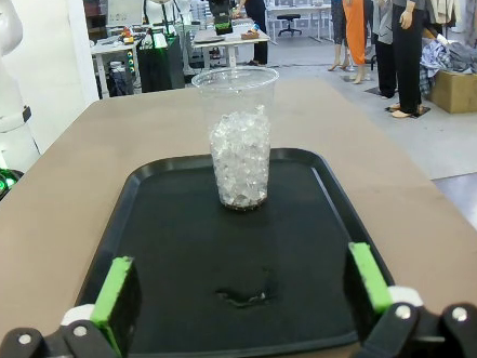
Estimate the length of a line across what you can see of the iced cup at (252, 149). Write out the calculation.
True size ≈ 14.8 cm
Edges: (233, 68), (264, 200)
Apparent size = √((264 − 233)² + (200 − 68)²) = 136 px
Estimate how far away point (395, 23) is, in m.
2.84
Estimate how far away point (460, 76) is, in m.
2.75
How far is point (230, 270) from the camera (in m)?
0.33
